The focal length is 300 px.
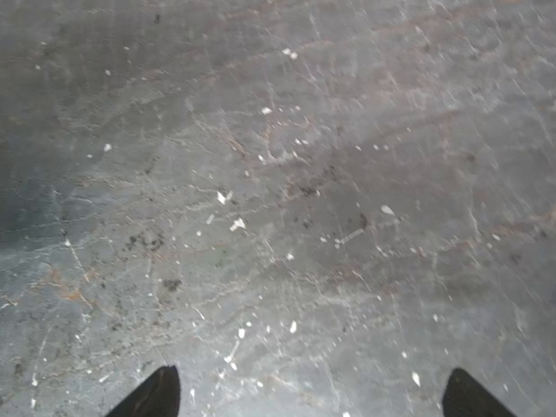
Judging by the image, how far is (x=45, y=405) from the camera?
0.233 m

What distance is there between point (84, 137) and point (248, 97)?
14.5 cm

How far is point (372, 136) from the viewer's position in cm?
22.6

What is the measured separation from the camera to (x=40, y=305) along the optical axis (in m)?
0.252

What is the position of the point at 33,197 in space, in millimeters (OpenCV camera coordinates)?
(-199, -9, 276)

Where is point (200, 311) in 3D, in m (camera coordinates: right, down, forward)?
(-0.054, 0.069, 0.224)

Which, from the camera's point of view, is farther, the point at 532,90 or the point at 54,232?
the point at 54,232

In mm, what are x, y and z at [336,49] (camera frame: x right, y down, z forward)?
(51, -125, 250)

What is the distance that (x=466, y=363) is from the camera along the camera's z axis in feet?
0.589

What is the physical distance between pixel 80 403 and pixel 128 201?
0.449ft

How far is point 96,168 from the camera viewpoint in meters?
0.270

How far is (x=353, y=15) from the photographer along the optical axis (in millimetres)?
254

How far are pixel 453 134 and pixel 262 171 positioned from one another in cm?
14.8

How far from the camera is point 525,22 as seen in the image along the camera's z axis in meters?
0.220

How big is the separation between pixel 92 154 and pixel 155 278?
11.7 cm

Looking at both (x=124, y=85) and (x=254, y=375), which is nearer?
(x=254, y=375)

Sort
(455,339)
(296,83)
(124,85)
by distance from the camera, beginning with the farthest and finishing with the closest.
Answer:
(124,85) > (296,83) > (455,339)

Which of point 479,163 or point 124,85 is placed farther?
point 124,85

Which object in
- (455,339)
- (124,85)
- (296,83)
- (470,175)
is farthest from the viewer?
(124,85)

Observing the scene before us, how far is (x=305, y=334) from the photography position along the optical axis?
205 mm

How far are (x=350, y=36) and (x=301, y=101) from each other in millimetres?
69

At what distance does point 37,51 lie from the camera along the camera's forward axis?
31.4cm

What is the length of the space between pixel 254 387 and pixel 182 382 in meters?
0.050
